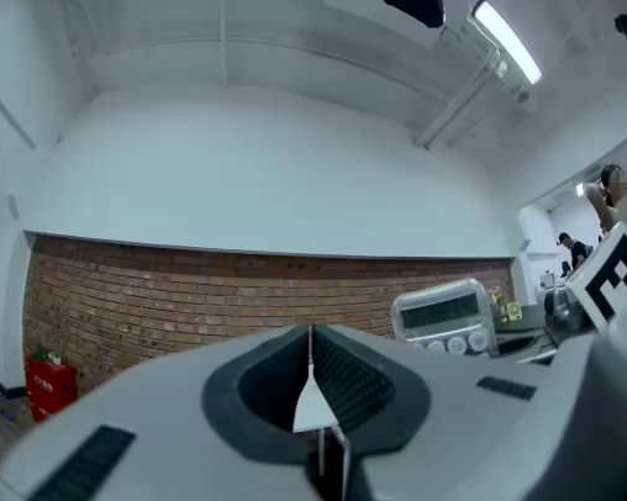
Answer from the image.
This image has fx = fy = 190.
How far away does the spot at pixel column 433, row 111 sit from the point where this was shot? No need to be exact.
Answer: 5 feet
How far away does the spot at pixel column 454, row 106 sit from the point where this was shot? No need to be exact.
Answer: 4 feet
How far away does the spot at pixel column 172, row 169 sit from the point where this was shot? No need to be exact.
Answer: 3 feet
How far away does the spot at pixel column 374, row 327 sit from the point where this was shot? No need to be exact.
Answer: 4 feet
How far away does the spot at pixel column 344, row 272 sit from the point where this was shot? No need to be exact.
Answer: 4 feet
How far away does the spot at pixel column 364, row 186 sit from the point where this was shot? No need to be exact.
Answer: 4 feet
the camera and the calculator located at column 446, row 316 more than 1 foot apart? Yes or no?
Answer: No
